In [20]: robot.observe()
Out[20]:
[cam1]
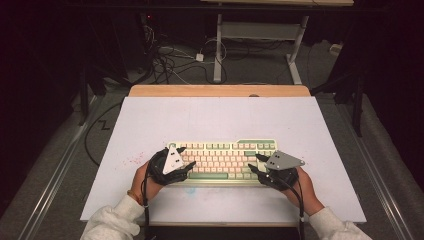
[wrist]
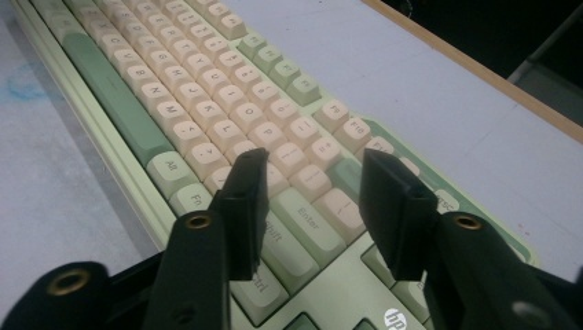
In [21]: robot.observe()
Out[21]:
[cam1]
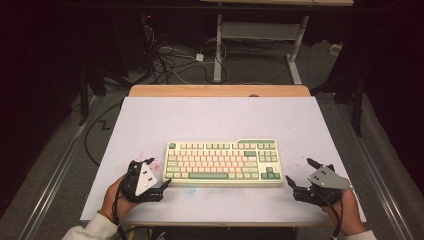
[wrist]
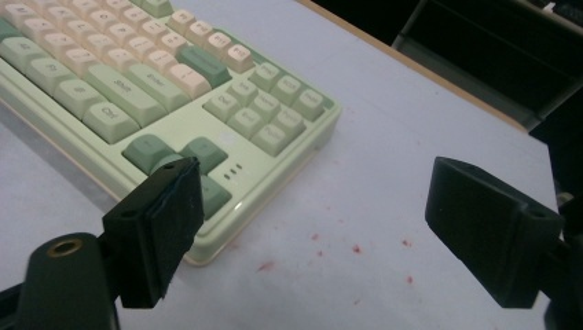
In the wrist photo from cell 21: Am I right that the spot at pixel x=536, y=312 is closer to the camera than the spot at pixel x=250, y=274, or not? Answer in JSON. {"answer": false}
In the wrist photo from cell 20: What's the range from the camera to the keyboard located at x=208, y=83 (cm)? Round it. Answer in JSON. {"answer_cm": 19}
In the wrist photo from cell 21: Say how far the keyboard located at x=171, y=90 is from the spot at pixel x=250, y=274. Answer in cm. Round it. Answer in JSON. {"answer_cm": 12}
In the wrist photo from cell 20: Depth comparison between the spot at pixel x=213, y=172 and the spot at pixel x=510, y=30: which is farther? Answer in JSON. {"answer": "spot at pixel x=510, y=30"}
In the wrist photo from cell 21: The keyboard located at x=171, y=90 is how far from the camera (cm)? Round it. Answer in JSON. {"answer_cm": 18}
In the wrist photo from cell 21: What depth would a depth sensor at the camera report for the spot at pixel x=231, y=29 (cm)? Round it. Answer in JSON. {"answer_cm": 32}
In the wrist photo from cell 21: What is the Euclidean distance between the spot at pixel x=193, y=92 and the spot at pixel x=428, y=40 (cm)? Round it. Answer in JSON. {"answer_cm": 161}
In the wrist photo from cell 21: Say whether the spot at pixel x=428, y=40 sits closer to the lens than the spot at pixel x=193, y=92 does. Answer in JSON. {"answer": false}
